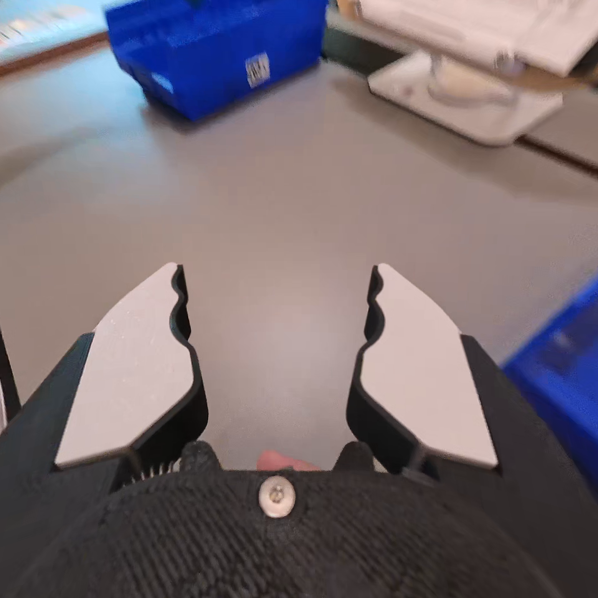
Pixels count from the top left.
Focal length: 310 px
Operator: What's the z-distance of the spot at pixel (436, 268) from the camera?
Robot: ~0.30 metres.
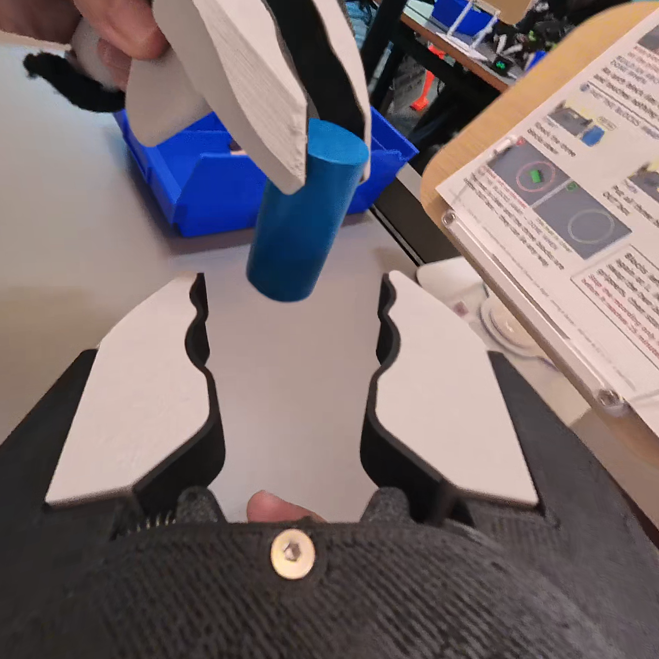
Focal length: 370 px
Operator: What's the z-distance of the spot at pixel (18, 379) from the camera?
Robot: ~0.23 metres.
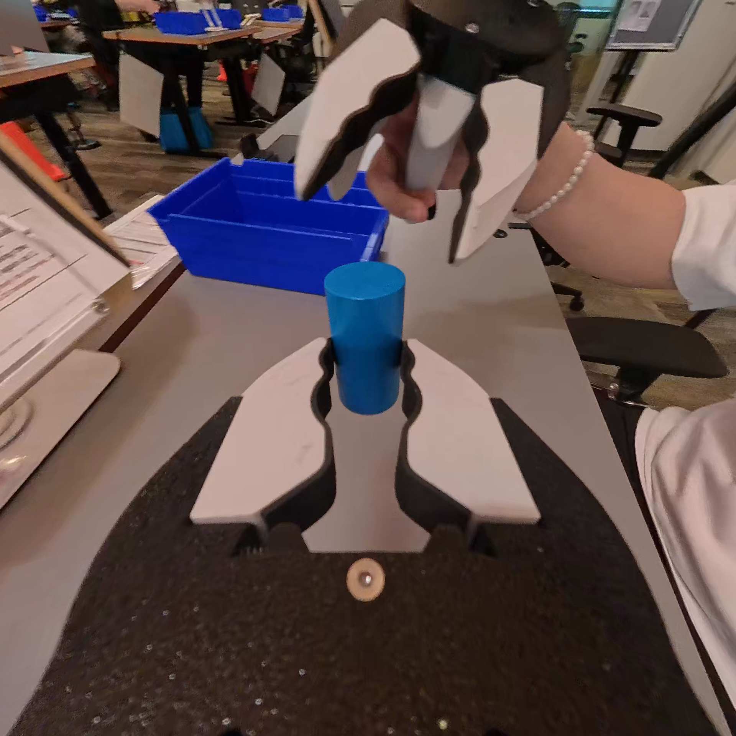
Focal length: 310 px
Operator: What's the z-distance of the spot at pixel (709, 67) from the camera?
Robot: ~2.58 metres.
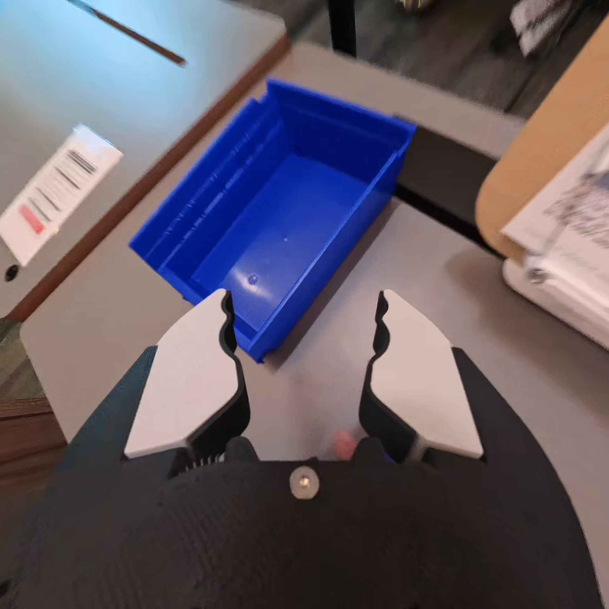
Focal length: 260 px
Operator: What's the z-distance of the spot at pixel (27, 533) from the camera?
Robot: ~1.01 metres.
